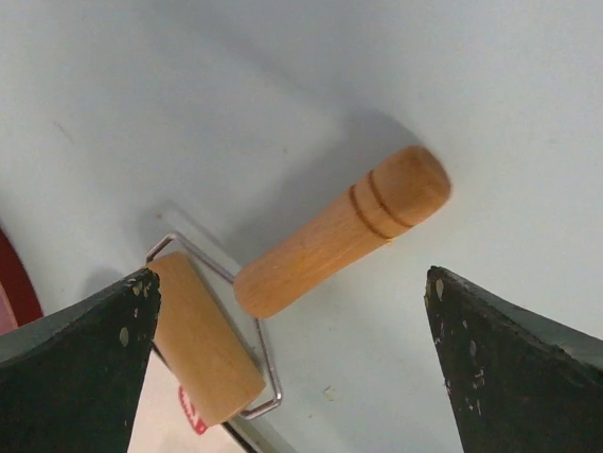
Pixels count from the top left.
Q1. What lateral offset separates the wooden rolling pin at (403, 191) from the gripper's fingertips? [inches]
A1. right 1.7 inches

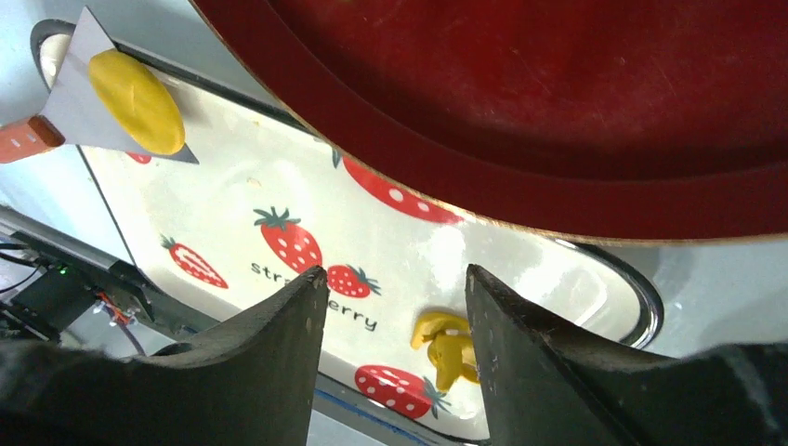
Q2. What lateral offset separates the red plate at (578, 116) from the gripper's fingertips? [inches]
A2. right 2.6 inches

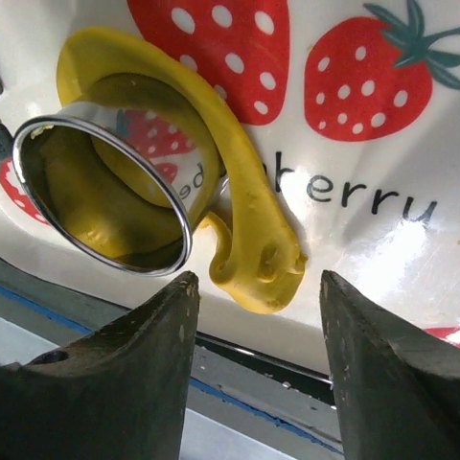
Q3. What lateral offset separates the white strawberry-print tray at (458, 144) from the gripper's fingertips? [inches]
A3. right 2.1 inches

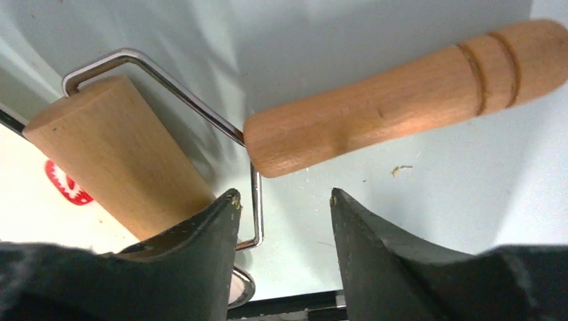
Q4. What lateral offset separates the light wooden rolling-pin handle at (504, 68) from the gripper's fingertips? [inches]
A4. right 2.9 inches

